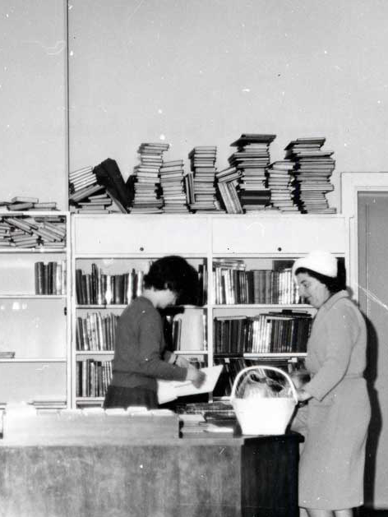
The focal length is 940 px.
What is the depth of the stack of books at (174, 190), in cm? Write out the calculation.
Opposite edges: (172, 160), (177, 213)
Physical span ≈ 36.3 cm
Span in pixels = sqrt((177 - 172)^2 + (213 - 160)^2) = 53 px
Depth = focal length * physical span / span in pixels = 940 * 36.3 / 53 = 643.8 cm
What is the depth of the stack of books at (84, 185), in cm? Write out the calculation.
Opposite edges: (84, 166), (84, 201)
Physical span ≈ 23.9 cm
Span in pixels = 201 - 166 = 35 px
Depth = focal length * physical span / span in pixels = 940 * 23.9 / 35 = 641.9 cm
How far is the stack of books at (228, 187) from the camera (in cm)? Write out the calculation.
Opposite edges: (227, 167), (231, 213)
Physical span ≈ 32.0 cm
Span in pixels = sqrt((231 - 227)^2 + (213 - 167)^2) = 46 px
Depth = focal length * physical span / span in pixels = 940 * 32.0 / 46 = 653.9 cm
